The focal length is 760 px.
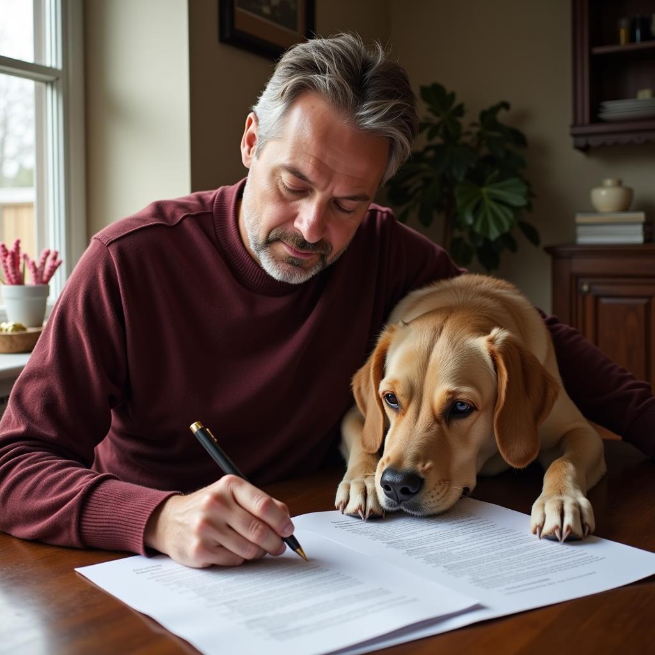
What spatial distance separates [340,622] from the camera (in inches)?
28.2

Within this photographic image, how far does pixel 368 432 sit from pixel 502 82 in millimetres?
3221

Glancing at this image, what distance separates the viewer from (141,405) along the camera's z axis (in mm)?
1278

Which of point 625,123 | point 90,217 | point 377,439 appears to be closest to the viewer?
point 377,439

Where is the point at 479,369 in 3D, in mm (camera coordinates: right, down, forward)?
(243, 67, 1210)

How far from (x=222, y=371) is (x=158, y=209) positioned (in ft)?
1.07

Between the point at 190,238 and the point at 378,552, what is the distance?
69cm

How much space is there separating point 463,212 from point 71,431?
2.70 m

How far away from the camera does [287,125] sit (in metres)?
1.25

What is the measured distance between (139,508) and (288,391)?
19.3 inches

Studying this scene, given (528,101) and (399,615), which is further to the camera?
(528,101)

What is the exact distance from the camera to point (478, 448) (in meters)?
1.20

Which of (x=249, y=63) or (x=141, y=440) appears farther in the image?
(x=249, y=63)

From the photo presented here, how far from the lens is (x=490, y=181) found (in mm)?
3600

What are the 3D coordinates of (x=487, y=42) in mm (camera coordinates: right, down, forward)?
(850, -1512, 4008)

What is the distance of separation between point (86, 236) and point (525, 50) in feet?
8.33

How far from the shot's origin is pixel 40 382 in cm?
112

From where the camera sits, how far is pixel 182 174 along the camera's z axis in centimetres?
257

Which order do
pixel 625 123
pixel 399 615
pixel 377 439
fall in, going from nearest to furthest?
pixel 399 615, pixel 377 439, pixel 625 123

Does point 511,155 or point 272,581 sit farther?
point 511,155

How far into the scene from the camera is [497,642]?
700mm

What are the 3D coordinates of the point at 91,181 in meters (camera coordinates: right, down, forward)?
(-0.83, -0.51, 2.64)

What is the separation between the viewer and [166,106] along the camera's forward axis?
101 inches
